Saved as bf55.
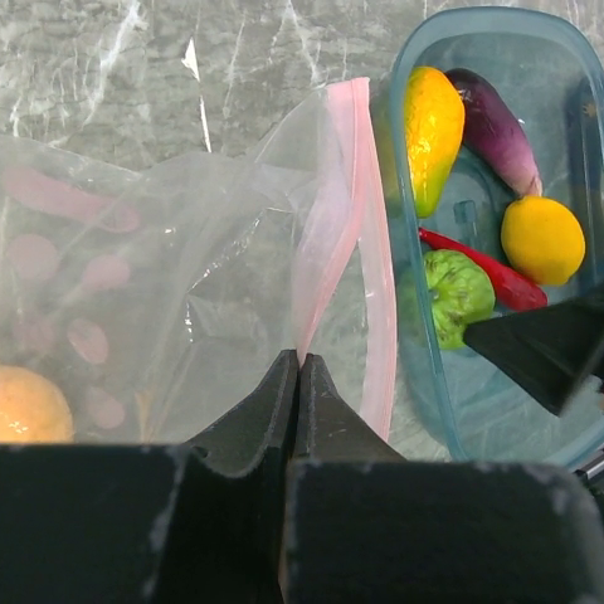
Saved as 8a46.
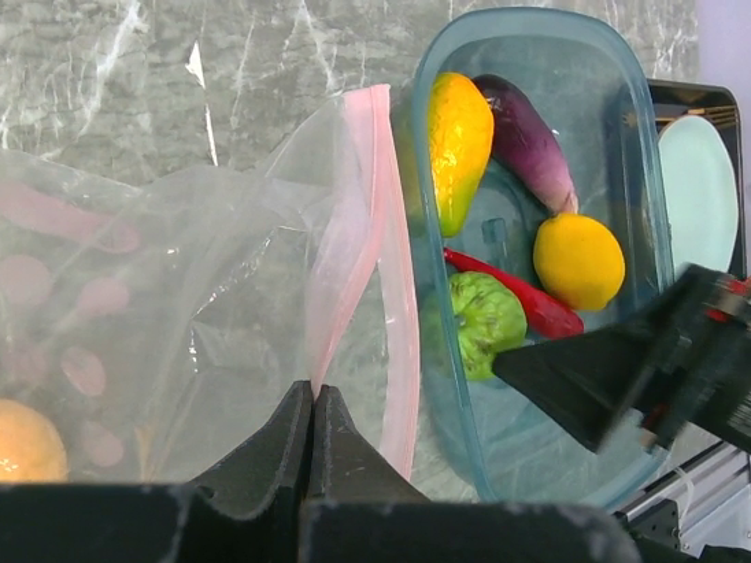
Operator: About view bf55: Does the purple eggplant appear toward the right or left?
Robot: right
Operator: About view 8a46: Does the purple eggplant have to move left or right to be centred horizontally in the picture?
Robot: left
